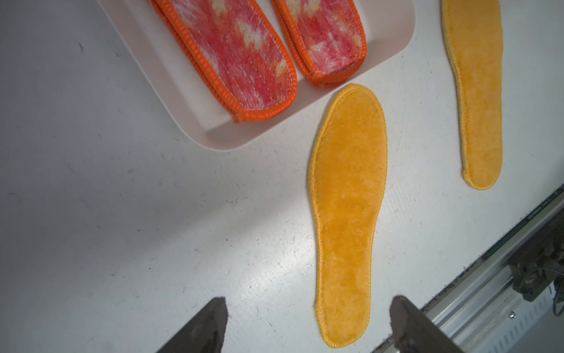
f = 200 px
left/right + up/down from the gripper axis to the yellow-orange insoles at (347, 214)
Right 5.0 cm, then down 2.1 cm
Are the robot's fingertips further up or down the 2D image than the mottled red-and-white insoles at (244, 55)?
Down
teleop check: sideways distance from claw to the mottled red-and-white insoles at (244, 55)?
Left 3.6 cm
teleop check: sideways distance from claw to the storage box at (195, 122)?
Left 7.9 cm
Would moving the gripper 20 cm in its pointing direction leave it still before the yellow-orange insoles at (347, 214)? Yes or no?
No
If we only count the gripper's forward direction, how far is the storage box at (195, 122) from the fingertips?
9.7 cm
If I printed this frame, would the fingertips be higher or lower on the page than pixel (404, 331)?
Higher
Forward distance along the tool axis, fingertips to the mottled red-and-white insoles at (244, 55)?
10.0 cm
